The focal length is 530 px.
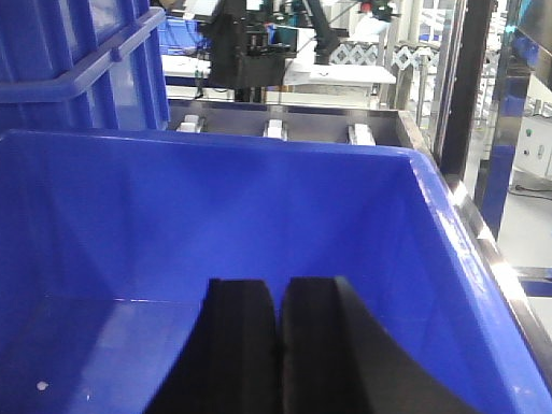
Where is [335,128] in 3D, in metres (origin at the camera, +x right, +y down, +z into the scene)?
(0.104, -0.139, 0.931)

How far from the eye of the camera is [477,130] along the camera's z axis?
2.644ft

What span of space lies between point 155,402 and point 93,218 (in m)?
0.41

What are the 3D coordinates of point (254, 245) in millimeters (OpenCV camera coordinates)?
(-19, 34, 472)

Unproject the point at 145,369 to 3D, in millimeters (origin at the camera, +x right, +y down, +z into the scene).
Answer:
(-105, 130, 441)

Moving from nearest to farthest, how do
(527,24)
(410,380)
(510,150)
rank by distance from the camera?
(410,380) < (527,24) < (510,150)

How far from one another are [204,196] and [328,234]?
112 mm

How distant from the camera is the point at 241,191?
0.45m

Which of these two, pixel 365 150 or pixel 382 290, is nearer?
pixel 365 150

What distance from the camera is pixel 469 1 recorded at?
0.69m

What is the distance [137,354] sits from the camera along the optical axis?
1.489 feet

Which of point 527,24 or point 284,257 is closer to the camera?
point 284,257

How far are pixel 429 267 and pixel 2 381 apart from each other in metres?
0.33

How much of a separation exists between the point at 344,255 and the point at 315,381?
396 millimetres

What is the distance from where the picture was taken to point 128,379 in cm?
43.2

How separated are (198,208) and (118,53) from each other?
20.7 centimetres

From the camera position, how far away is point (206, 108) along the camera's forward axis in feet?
3.08

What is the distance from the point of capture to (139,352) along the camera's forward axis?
45.6 centimetres

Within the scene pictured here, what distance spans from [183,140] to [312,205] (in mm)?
121

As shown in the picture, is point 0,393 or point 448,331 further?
point 0,393

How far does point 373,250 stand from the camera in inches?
18.22

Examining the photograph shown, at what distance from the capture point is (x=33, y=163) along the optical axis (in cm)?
44.3

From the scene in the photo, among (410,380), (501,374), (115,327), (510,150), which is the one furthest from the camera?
(510,150)
